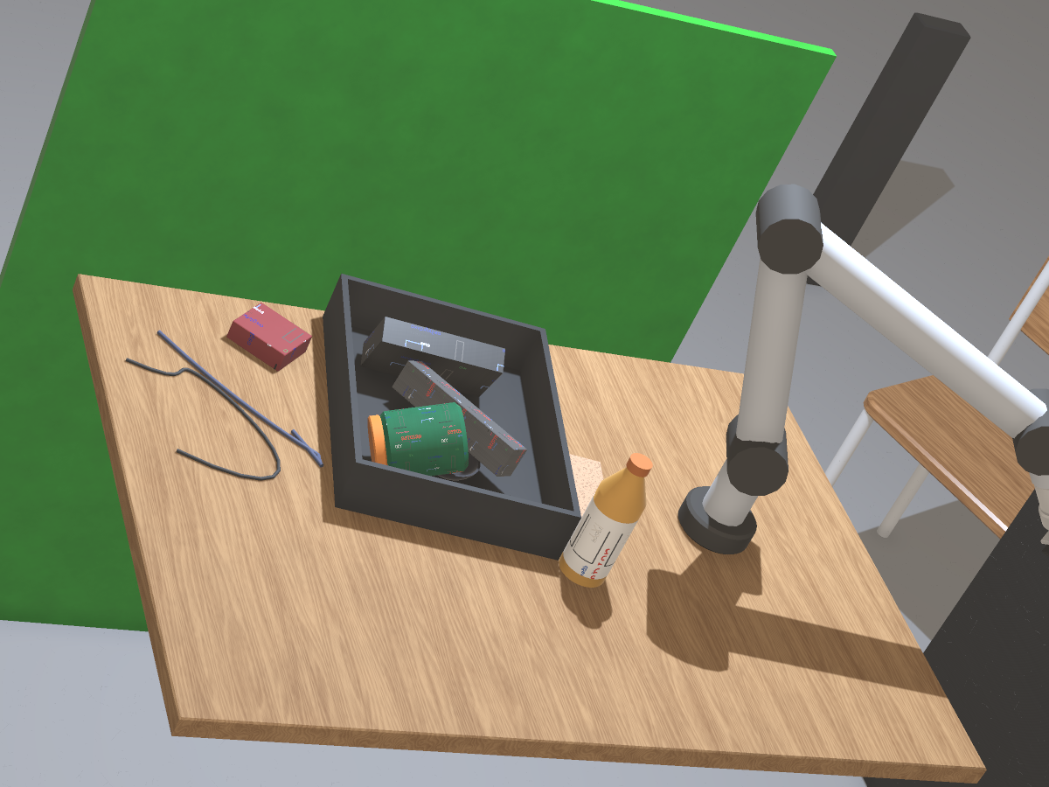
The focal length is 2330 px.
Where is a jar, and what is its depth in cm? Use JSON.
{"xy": [420, 439], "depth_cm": 288.5}
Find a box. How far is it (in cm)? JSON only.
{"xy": [477, 424], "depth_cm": 299.9}
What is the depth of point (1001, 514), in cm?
435.1
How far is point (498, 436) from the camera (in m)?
2.98
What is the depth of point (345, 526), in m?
2.84
